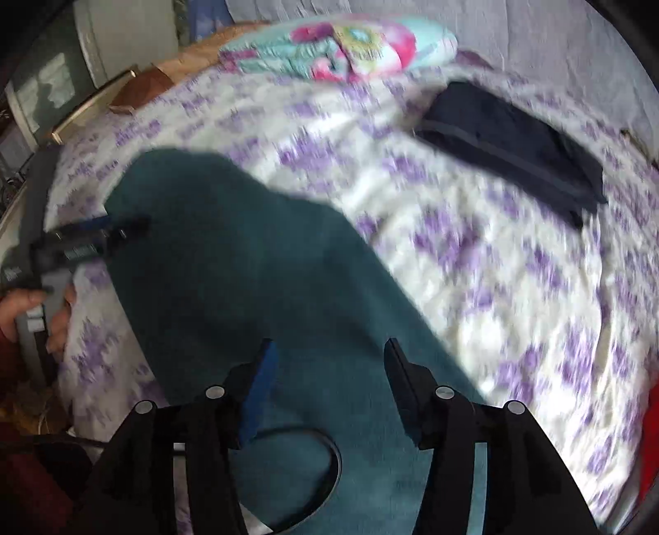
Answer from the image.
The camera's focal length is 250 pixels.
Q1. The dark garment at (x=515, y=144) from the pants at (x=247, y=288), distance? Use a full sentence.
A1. Between the dark garment at (x=515, y=144) and the pants at (x=247, y=288), the distance is 332 mm.

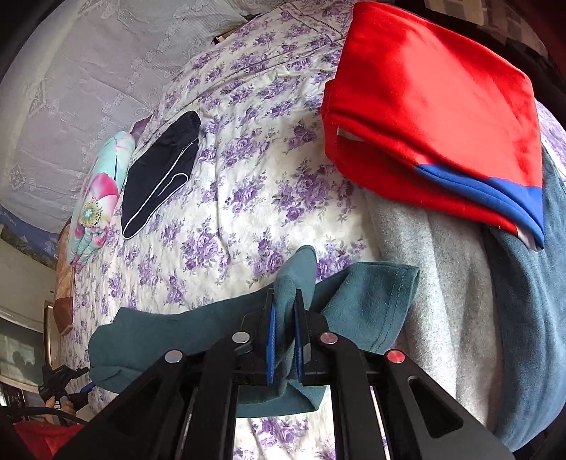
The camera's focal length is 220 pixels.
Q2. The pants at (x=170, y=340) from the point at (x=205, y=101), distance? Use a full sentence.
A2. Between the pants at (x=170, y=340) and the point at (x=205, y=101), the distance is 534 mm.

